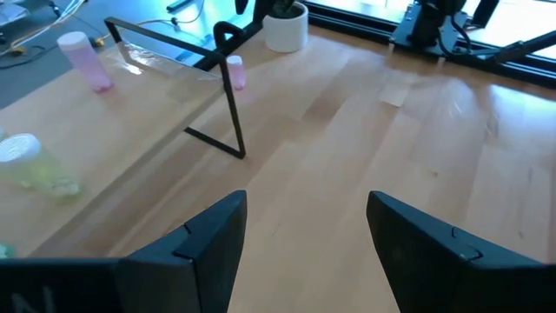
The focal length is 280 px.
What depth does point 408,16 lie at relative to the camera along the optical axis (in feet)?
2.10

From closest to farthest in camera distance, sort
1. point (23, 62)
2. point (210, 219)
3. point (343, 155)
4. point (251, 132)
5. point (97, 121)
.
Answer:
point (210, 219)
point (97, 121)
point (343, 155)
point (251, 132)
point (23, 62)

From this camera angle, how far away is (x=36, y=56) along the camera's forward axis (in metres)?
2.40

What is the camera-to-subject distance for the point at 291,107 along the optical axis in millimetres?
521

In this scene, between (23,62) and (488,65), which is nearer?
(488,65)

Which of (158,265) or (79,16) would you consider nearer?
(158,265)

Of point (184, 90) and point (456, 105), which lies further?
point (456, 105)

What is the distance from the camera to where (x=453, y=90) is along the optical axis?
21.06 inches

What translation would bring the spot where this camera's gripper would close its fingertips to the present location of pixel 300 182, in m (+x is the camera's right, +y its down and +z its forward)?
(0.019, 0.015, 0.309)

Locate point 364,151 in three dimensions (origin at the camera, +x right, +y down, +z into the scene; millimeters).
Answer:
(134, -12, 450)

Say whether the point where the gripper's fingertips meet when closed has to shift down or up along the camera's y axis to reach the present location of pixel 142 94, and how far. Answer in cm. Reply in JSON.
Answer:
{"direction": "up", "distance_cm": 9.5}

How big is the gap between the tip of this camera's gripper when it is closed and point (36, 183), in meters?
0.23

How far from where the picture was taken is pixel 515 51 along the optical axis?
20.24 inches

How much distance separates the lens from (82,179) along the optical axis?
253mm

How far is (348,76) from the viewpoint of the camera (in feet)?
1.88

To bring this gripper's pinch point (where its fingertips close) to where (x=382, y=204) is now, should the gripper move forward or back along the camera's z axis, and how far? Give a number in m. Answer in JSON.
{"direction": "back", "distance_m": 0.019}

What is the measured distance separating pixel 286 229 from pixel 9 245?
0.882ft

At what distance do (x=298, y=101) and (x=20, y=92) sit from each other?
8.276ft

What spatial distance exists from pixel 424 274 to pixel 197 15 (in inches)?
104.41

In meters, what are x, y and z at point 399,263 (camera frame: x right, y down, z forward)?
(0.035, 0.031, 0.082)

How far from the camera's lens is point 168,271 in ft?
0.18

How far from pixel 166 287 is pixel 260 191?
0.36m

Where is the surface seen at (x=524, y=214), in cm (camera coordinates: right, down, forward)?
(32.8, 7.4, 37.4)

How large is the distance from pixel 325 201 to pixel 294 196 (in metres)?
0.04

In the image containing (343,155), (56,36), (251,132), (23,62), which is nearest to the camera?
(343,155)

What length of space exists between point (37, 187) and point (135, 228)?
0.550 ft

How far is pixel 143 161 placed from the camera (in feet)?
0.89
